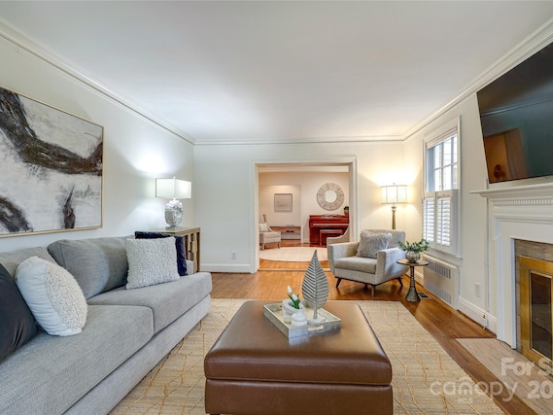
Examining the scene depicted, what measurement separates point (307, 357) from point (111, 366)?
1.09m

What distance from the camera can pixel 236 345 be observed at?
157 cm

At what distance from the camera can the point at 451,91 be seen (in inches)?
118

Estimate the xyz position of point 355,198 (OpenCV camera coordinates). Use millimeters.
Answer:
(1378, -151, 4909)

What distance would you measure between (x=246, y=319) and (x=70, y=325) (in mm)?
988

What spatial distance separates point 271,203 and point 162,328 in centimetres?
822

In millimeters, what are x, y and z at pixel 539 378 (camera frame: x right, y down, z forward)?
(1768, 1148, 1828)

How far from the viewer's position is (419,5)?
5.58 feet

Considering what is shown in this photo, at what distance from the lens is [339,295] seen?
12.2 ft

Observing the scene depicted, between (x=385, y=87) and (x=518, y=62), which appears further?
(x=385, y=87)

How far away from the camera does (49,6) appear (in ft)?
6.07

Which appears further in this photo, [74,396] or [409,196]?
[409,196]

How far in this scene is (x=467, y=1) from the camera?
166 cm

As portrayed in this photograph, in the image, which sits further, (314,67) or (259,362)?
(314,67)

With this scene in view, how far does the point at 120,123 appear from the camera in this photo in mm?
3277

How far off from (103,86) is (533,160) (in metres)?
3.78

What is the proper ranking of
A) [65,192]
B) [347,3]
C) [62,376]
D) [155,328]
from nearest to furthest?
[62,376] < [347,3] < [155,328] < [65,192]

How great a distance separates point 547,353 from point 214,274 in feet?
14.3

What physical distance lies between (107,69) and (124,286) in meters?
1.94

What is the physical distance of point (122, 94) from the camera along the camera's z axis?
319 cm

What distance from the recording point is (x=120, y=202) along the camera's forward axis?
3274 millimetres

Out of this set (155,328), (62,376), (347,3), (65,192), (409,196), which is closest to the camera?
(62,376)

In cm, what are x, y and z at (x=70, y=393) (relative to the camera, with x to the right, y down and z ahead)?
(-94, 85, 136)
